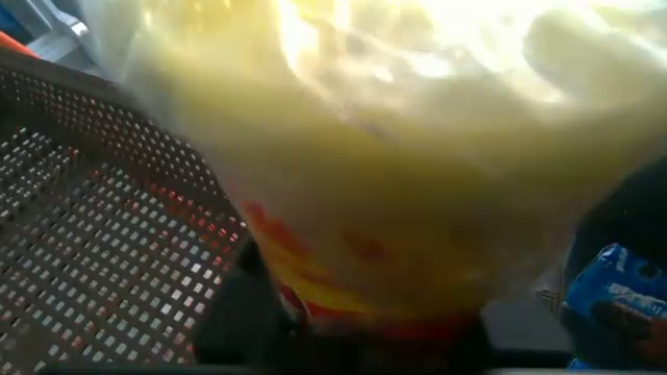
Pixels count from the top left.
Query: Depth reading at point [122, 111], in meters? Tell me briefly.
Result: Depth: 0.261 meters.
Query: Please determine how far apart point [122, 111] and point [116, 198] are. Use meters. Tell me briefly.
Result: Just about 0.079 meters.
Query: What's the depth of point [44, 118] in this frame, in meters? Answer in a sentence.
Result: Its depth is about 0.321 meters.
